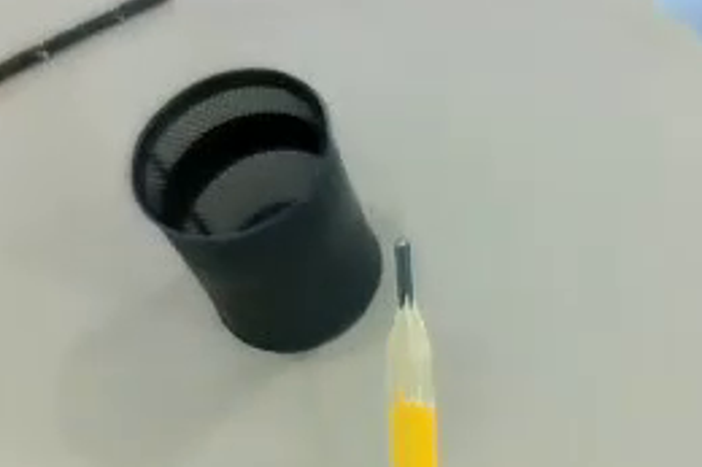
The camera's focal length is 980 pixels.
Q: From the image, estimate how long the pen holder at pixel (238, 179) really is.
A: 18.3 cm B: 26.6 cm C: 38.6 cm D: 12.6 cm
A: D
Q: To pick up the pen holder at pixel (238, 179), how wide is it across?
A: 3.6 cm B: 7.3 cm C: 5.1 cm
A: B
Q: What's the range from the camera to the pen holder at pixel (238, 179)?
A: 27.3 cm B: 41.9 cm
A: B
